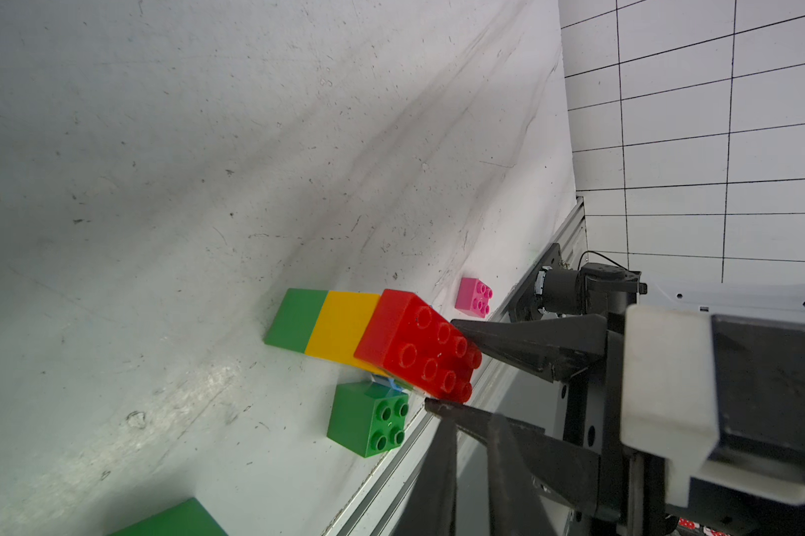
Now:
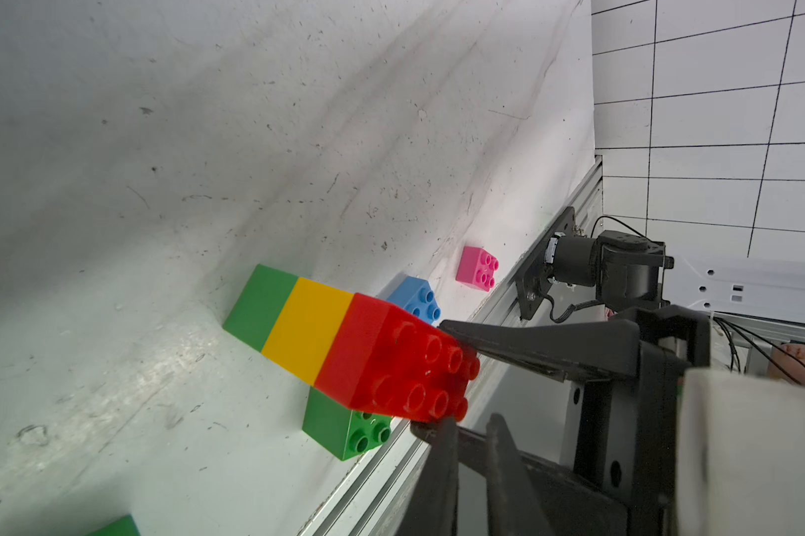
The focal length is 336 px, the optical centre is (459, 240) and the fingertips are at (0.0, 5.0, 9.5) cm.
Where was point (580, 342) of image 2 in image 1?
[561, 333]
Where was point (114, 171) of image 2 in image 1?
[206, 216]
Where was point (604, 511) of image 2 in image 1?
[579, 456]
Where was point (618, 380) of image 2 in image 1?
[593, 365]
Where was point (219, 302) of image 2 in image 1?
[269, 319]
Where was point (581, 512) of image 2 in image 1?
[561, 458]
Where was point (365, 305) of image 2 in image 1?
[393, 295]
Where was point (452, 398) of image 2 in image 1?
[458, 381]
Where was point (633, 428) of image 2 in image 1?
[603, 397]
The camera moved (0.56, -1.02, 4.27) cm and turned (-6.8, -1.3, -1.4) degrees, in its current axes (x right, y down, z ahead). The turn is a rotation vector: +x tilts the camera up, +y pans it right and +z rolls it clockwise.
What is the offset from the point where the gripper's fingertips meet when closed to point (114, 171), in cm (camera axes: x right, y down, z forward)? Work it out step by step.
Same point in image 1: (206, 216)
Lens distortion: small
Without the rotation = (206, 216) rotated by (6.8, 1.3, 1.4) degrees = (215, 170)
Shift in x = 215 - 114 = 101 px
Pixels from centre = 215 - 459 = -244 px
Depth = (focal length × move right - pixels from centre × move ahead) / shift = (336 × 0.56 - (-244) × 4.27) / 101 = (188.16 - (-1041.88)) / 101 = 1230.04 / 101 = 12.2 cm
Right of the camera = (x - centre x) × depth / focal length = (114 - 459) × 12.2 / 336 = -12.5 cm
Down from the camera = (y - centre y) × depth / focal length = (171 - 240) × 12.2 / 336 = -2.5 cm
From the fingertips = (right, down, depth) - fingertips = (-12.5, -2.5, 12.2) - (0.0, 5.0, 9.5) = (-12.5, -7.5, 2.7) cm
Between the fingers? no
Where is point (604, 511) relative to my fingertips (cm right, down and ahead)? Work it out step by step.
Same point in image 1: (579, 456)
Lens distortion: small
Without the rotation = (579, 456) rotated by (6.8, 1.3, 1.4) degrees = (575, 408)
Shift in y = 408 - 511 = -103 px
Pixels from centre = 408 - 240 = 168 px
Depth = (focal length × move down - pixels from centre × move ahead) / shift = (336 × (-1.02) - 168 × 4.27) / (-103) = (-342.72 - 717.36) / (-103) = -1060.08 / (-103) = 10.3 cm
Right of the camera ≈ 4.4 cm
Down from the camera ≈ 7.8 cm
From the fingertips = (right, down, depth) - fingertips = (4.4, 7.8, 10.3) - (0.0, 5.0, 9.5) = (4.4, 2.8, 0.8) cm
Between the fingers? no
